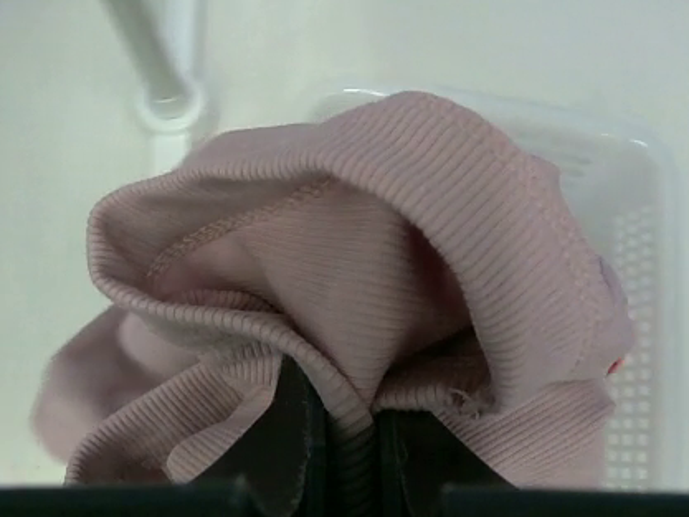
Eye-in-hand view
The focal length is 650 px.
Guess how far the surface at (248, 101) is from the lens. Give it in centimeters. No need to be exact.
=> 55 centimeters
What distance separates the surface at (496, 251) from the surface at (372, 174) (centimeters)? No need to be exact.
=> 2 centimeters
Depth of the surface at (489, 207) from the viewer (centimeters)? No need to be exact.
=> 10 centimeters
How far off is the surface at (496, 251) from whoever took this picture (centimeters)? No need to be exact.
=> 10 centimeters
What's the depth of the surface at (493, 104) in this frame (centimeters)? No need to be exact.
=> 45 centimeters
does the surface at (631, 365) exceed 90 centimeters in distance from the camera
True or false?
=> false
